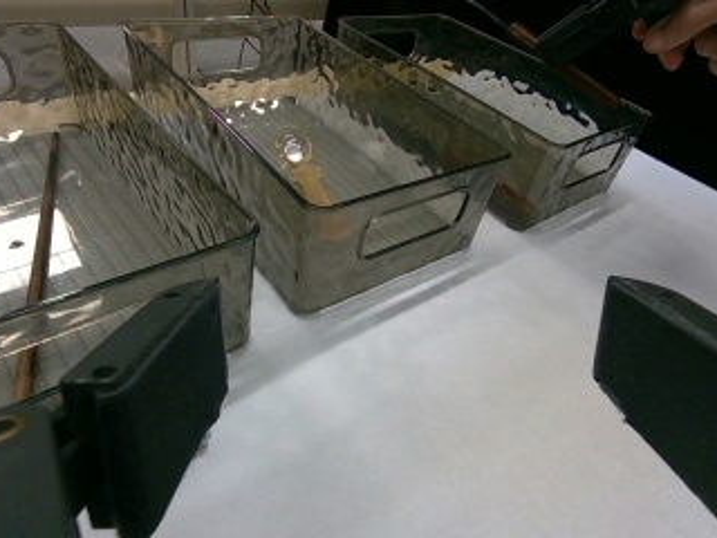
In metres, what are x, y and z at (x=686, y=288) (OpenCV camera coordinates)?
(0.249, 0.014, 0.359)

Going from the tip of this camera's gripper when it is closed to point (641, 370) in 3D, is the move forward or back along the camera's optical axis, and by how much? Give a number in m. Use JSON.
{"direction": "back", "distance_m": 0.029}

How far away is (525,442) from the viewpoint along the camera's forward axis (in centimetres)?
23.8

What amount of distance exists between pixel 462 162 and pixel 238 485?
24.4 centimetres

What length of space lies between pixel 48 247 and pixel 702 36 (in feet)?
1.388

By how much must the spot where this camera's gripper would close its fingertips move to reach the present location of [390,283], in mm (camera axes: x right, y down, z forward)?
(7, 2, 196)

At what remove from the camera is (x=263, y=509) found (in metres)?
0.197

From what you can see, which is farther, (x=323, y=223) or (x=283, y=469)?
(x=323, y=223)

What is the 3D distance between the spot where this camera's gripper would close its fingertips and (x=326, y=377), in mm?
147

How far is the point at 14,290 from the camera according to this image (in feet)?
0.837

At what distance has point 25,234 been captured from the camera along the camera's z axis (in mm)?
286

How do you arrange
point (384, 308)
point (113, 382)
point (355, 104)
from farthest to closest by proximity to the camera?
1. point (355, 104)
2. point (384, 308)
3. point (113, 382)

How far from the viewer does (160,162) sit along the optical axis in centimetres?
27.0

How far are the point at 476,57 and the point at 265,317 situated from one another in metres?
0.405

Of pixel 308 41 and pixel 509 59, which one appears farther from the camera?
pixel 509 59

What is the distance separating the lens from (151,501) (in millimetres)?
69

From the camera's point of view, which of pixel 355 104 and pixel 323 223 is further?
pixel 355 104

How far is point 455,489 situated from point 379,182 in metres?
0.245

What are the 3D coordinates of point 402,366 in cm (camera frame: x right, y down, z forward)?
(2.4, 5.3, 26.3)

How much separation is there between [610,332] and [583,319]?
0.245m

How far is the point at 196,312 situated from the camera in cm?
8.6

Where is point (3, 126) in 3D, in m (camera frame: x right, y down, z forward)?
(-0.253, -0.101, 0.351)

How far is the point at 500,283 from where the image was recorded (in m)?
0.328

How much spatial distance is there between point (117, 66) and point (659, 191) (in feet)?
1.682

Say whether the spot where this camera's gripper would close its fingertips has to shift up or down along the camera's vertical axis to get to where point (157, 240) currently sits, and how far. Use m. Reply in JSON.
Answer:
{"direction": "up", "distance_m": 0.025}

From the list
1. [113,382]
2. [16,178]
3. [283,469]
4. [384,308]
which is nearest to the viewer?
[113,382]

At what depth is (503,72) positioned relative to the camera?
19.99 inches
